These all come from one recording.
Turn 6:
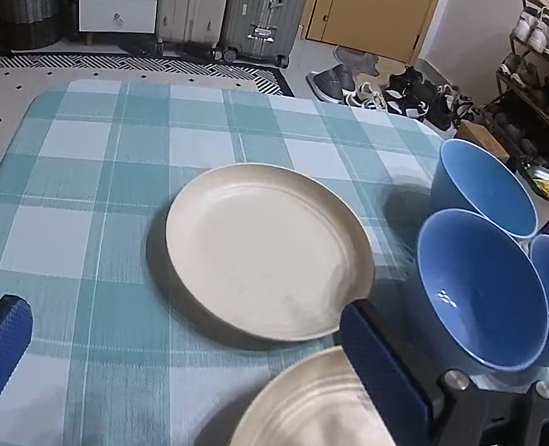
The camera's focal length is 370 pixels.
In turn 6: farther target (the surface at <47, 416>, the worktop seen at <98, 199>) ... the worktop seen at <98, 199>
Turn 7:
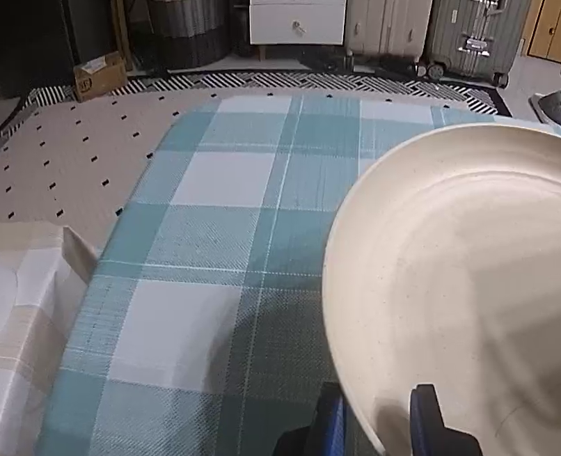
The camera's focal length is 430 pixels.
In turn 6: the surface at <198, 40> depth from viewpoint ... 145.5 cm
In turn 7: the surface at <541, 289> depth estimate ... 15.9 cm
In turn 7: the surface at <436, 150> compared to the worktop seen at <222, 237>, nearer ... the surface at <436, 150>
